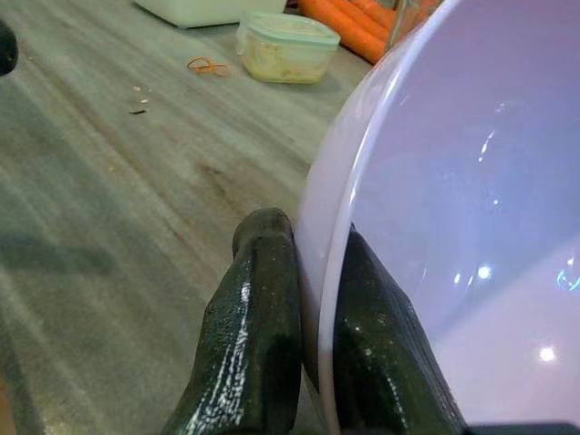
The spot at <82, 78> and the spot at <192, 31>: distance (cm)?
17.5 centimeters
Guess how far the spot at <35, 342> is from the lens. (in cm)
13.6 centimeters
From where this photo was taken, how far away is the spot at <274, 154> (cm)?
26.4 centimeters
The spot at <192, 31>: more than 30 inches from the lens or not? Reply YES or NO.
NO
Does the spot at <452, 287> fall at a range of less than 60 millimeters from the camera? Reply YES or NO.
NO
